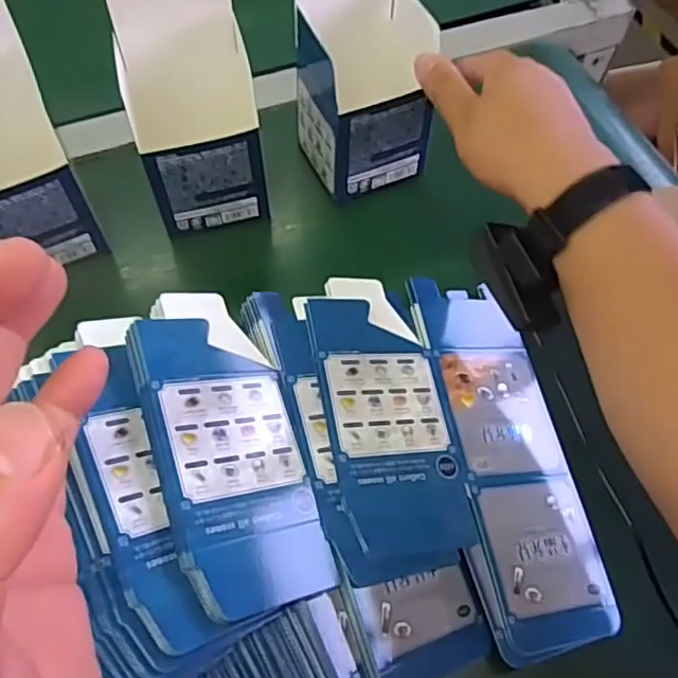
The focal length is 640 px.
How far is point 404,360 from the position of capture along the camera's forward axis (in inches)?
15.99

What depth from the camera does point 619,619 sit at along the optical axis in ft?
1.214

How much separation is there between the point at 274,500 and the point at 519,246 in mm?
197

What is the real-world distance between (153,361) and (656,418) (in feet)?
0.848

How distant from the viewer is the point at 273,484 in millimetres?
340

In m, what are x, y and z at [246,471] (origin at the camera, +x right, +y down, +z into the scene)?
(-0.049, 0.070, 0.335)

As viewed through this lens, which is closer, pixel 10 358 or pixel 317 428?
pixel 10 358

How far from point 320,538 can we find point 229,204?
0.264 meters

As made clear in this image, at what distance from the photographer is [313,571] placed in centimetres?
32.8

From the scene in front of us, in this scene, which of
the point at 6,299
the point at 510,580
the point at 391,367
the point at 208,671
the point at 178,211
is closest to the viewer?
the point at 6,299

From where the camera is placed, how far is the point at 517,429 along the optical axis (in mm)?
415

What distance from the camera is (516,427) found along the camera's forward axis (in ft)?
1.361

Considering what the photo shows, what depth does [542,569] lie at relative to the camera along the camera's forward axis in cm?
36.9

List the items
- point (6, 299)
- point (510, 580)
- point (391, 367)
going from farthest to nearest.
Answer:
1. point (391, 367)
2. point (510, 580)
3. point (6, 299)

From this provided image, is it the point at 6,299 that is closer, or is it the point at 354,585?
the point at 6,299

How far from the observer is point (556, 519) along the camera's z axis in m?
0.389

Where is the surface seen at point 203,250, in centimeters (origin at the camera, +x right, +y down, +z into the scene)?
(-10.7, -7.0, 50.8)

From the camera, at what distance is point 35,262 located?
7.27 inches

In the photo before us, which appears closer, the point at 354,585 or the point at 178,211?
the point at 354,585

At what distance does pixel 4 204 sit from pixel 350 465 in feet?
0.916

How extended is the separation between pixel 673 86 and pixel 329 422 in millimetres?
780

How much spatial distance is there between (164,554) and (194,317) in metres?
0.132

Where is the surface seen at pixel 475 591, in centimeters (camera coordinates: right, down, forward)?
(7.6, 14.1, 35.8)
